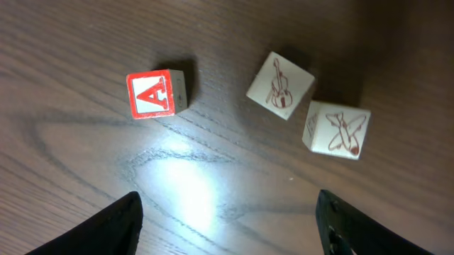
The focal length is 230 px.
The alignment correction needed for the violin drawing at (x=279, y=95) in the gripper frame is 33 mm right and 31 mm up.
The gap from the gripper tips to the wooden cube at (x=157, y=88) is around 89 mm.
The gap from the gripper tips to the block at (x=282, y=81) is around 82 mm.
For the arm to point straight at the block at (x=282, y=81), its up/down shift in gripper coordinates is 39 mm up.
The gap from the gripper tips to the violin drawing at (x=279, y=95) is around 77 mm.
